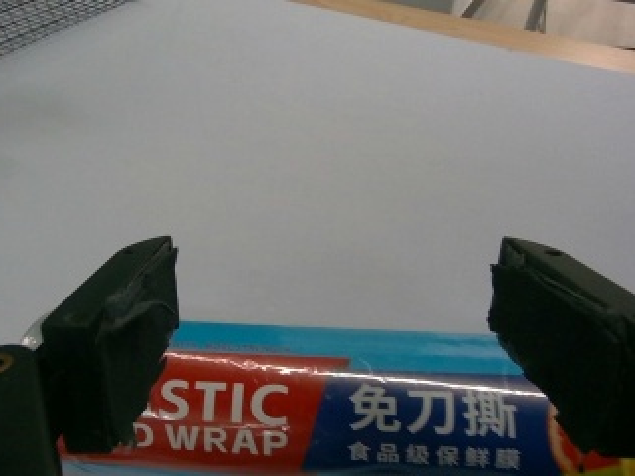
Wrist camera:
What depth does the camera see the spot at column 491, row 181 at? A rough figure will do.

30 centimeters

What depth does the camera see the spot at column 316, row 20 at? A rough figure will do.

46 centimeters

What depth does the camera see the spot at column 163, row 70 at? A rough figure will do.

40 centimeters

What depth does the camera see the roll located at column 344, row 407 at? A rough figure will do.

14 centimeters

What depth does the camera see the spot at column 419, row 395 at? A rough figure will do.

14 centimeters

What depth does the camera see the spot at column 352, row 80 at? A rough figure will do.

38 centimeters

